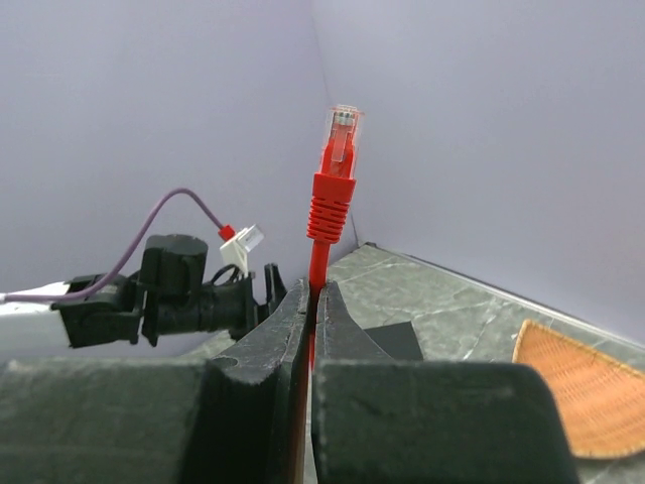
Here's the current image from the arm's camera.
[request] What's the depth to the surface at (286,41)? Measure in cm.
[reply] Approximately 89.2 centimetres.
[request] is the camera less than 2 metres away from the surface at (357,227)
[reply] yes
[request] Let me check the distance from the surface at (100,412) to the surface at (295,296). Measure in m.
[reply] Close to 0.090 metres.
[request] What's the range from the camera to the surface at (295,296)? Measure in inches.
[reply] 4.8 inches from the camera.
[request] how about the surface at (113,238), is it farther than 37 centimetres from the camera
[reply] yes
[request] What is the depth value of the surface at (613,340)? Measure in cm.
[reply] 70.1 centimetres from the camera.
